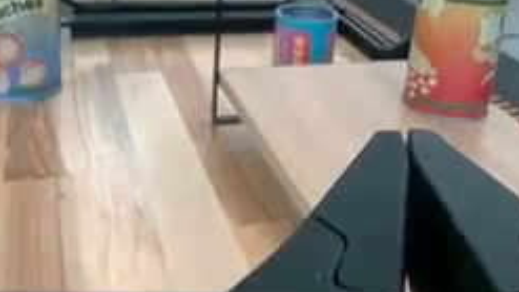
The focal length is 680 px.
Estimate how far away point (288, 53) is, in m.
0.66
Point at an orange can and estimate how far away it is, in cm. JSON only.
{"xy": [457, 43], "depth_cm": 47.9}
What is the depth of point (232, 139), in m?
0.53
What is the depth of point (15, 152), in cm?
47.7
